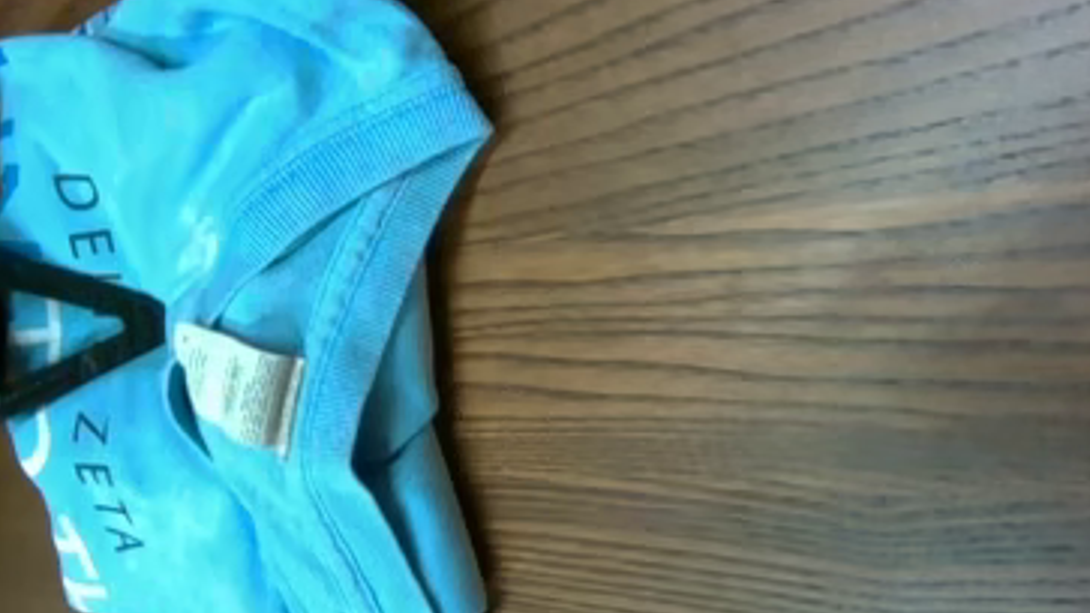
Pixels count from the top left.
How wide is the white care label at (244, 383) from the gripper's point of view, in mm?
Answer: Approximately 36 mm.
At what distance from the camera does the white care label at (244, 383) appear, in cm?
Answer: Around 28.2 cm.
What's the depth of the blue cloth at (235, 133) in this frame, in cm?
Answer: The depth is 27.3 cm.
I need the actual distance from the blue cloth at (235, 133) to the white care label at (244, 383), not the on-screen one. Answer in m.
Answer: Somewhere around 0.070 m.
